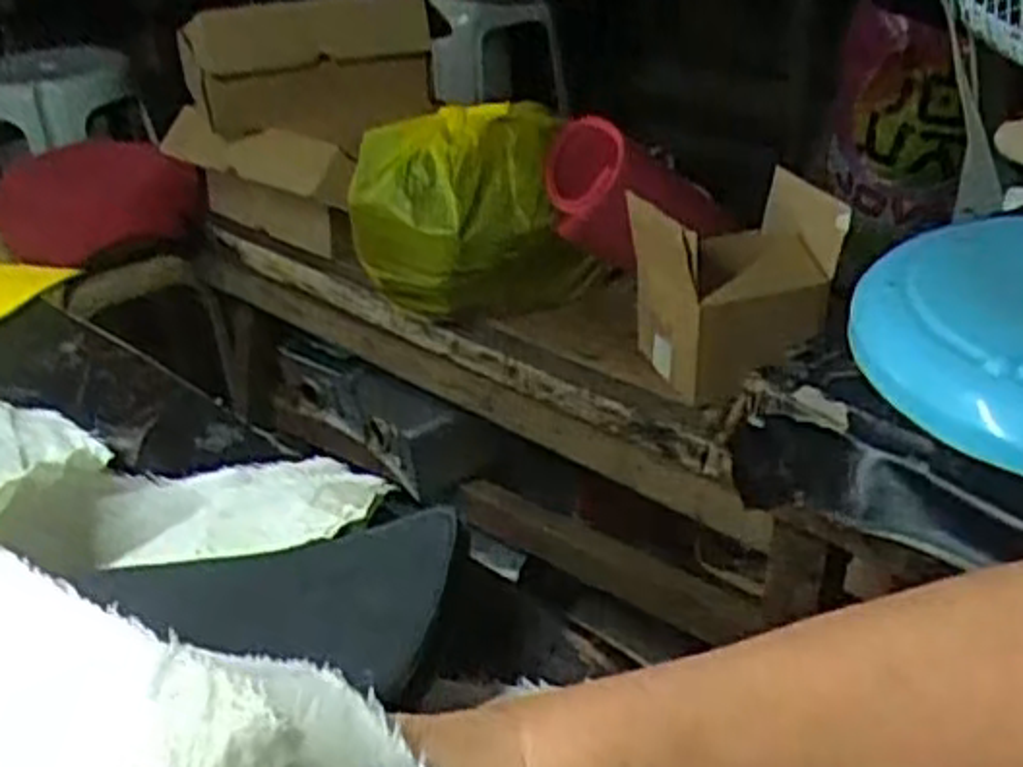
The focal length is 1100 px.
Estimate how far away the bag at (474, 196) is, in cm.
114.3
